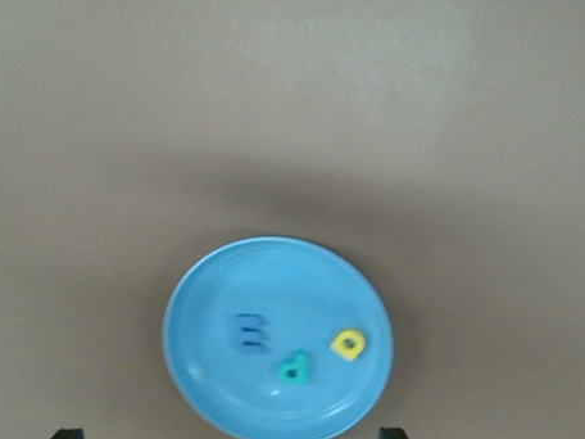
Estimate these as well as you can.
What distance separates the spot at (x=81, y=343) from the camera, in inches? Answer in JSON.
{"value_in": 18.6}
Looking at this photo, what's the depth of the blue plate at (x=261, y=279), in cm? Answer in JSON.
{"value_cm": 43.3}
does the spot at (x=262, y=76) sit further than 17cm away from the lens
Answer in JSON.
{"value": true}
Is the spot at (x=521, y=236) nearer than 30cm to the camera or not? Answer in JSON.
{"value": false}
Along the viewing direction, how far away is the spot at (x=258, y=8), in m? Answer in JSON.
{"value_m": 0.393}
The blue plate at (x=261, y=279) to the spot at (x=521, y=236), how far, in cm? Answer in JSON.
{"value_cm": 21.6}
